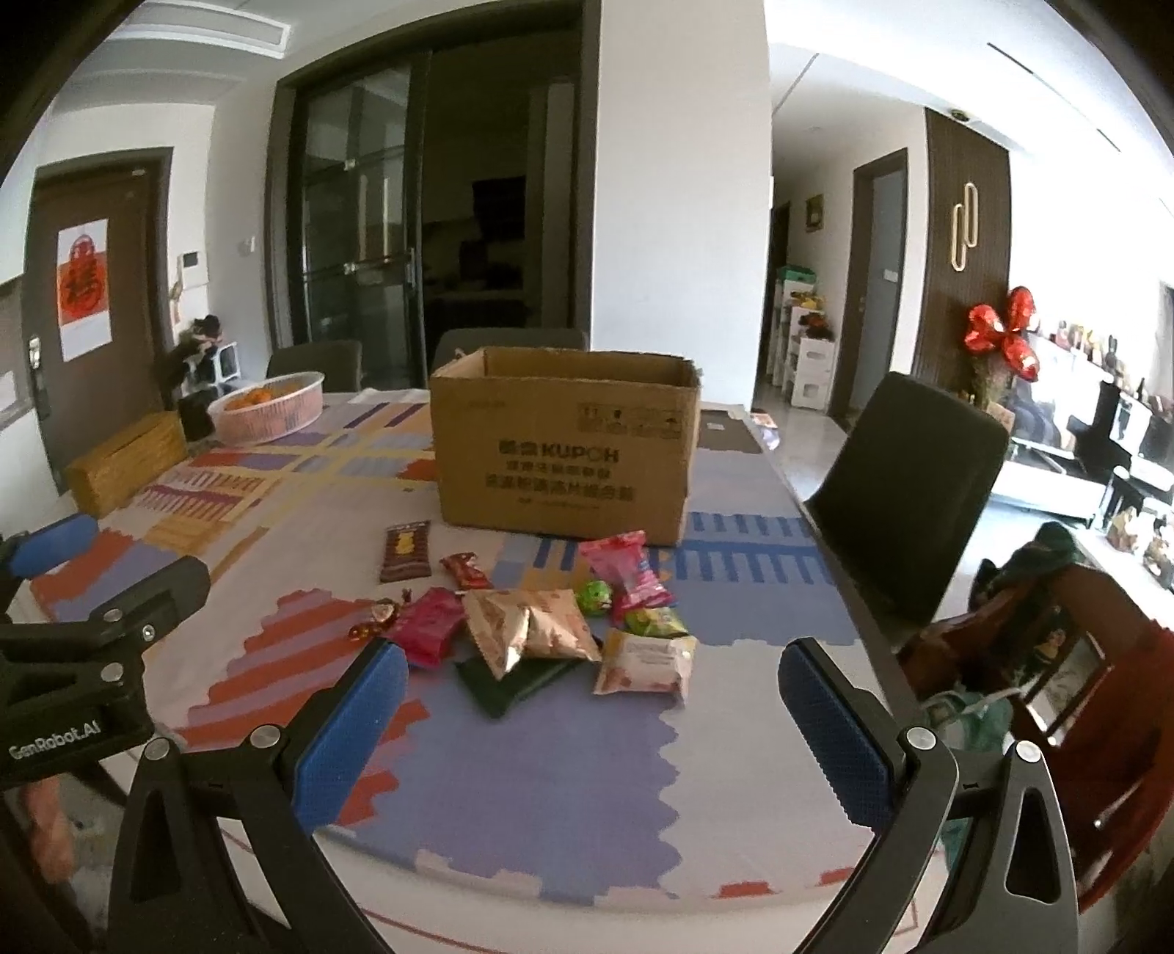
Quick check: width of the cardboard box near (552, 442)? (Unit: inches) 9.0 in
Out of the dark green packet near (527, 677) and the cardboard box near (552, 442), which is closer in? the dark green packet
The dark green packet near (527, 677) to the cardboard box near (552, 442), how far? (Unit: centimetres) 19.3 cm
